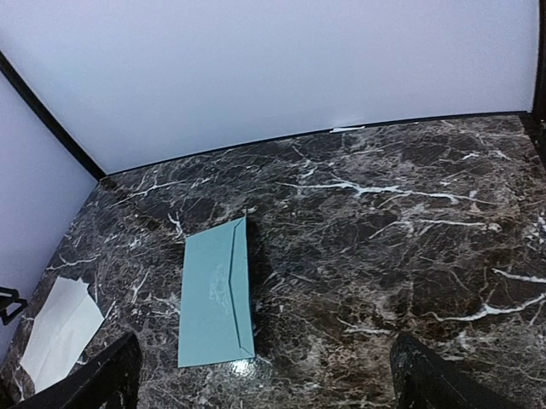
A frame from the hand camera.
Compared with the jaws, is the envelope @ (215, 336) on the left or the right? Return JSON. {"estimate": "left"}
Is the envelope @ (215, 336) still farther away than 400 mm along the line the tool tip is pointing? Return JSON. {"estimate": false}
